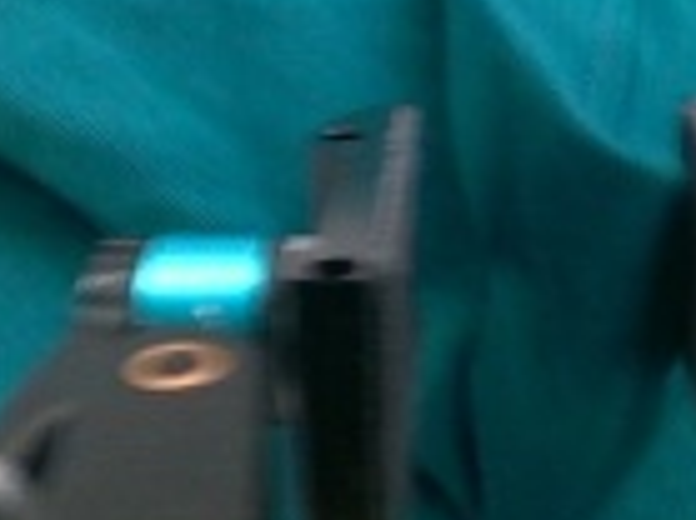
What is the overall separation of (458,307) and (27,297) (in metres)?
0.044

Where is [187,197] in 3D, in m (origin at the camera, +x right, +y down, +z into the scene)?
(-0.016, -0.007, 0.113)

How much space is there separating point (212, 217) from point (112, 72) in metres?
0.020

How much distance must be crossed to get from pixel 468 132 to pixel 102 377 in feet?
0.209

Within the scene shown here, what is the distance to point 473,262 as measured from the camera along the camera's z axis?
0.120 m

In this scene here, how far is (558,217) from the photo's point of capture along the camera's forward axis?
0.367 ft

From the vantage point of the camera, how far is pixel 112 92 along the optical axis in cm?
11.6

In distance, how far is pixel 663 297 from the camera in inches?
4.13

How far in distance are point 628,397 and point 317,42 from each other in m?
0.056

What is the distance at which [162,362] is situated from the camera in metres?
0.076

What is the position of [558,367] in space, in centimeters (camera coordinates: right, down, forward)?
(2.2, 1.1, 11.0)

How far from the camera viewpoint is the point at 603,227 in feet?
0.350

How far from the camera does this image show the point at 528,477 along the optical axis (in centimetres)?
11.2

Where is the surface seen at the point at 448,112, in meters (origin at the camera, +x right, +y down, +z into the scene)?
(0.012, -0.018, 0.132)

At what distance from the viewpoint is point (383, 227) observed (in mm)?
84

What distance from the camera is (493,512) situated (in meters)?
0.114

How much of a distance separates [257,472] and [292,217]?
5.5 cm
